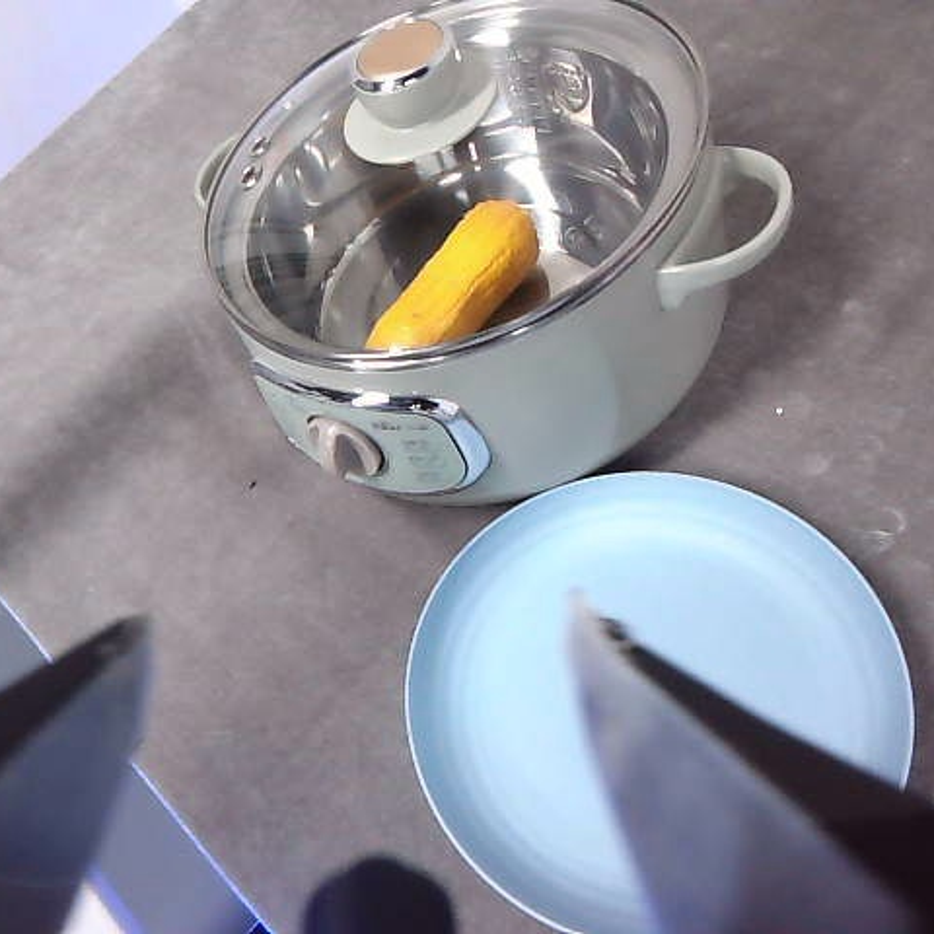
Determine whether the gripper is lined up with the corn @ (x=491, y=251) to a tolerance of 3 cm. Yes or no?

No

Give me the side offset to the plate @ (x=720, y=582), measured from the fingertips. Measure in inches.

6.3 in right

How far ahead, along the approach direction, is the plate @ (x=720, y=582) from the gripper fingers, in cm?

Approximately 23.1 cm

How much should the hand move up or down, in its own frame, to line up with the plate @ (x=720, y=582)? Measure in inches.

4.7 in down

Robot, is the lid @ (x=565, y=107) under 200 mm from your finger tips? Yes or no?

No

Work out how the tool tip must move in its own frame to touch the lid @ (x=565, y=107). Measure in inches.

4.2 in right; 3.1 in up; 15.1 in forward

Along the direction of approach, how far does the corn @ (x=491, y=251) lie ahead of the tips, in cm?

Approximately 33.2 cm

